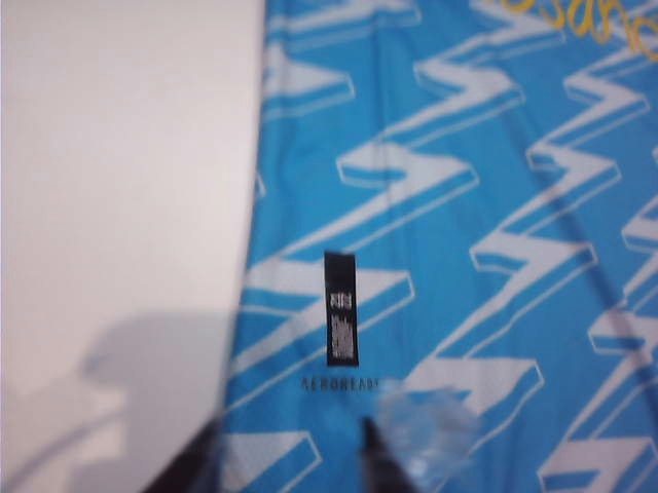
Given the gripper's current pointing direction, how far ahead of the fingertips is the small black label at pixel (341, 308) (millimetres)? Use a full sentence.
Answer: The remaining forward travel before the fingers are even with the small black label at pixel (341, 308) is 110 millimetres.
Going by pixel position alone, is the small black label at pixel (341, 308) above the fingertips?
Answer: Yes.
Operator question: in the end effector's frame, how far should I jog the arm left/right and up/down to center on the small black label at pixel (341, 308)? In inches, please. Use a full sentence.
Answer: To line the gripper up with the small black label at pixel (341, 308) in its own frame, it should move 0.4 inches right and 2.0 inches down.
